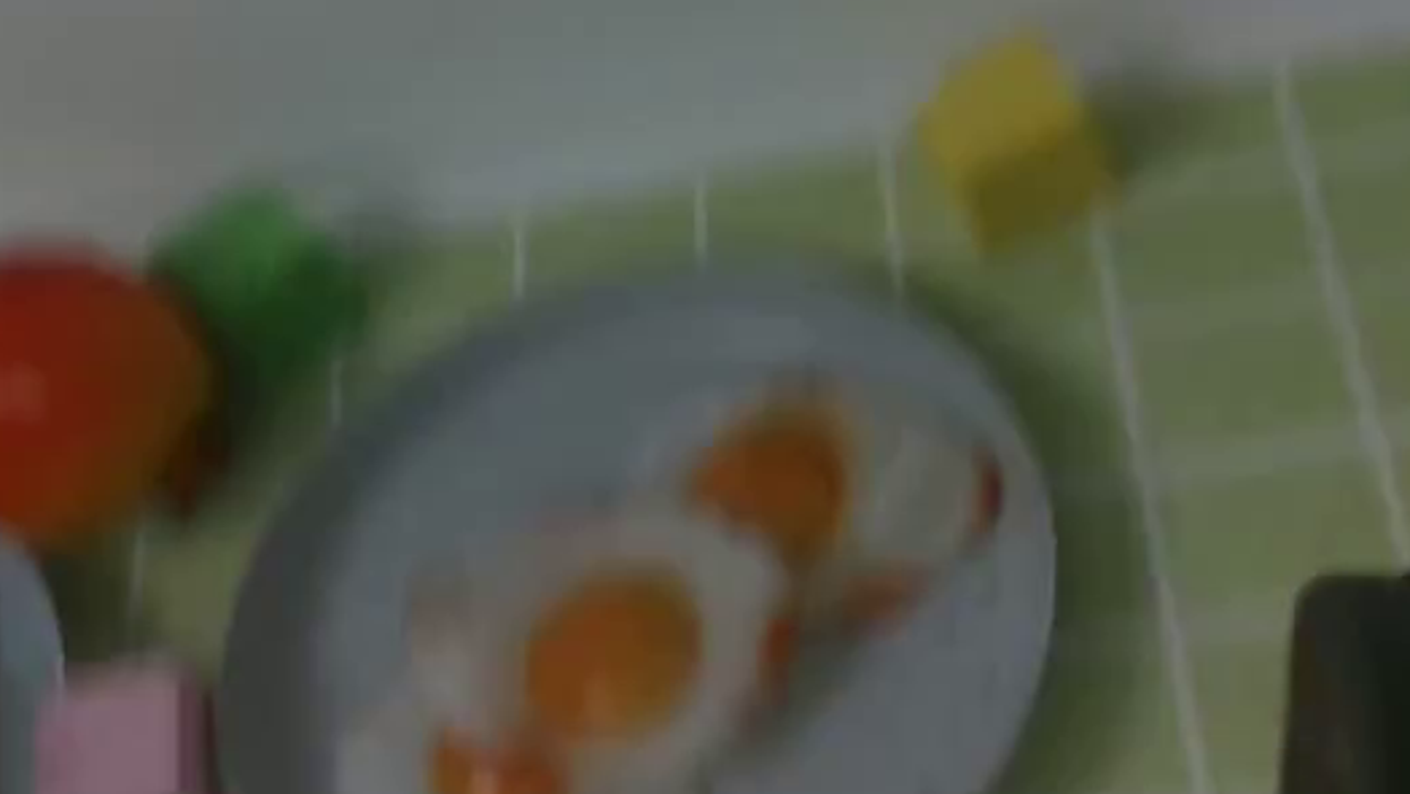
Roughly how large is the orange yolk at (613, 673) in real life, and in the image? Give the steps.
Real span ≈ 3.4 cm
Edges: (598, 577), (624, 736)
Apparent span = √((624 − 598)² + (736 − 577)²) = 161 px
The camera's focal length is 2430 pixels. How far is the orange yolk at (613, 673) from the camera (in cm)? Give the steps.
Distance from the camera = focal length × real span ÷ apparent span = 2430 × 3.4 ÷ 161 = 51.3 cm
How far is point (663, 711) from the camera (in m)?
0.50
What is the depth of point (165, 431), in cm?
56.2
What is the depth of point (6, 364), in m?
0.54
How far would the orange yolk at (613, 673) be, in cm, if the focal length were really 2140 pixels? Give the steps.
Distance from the camera = focal length × real span ÷ apparent span = 2140 × 3.4 ÷ 161 = 45.2 cm
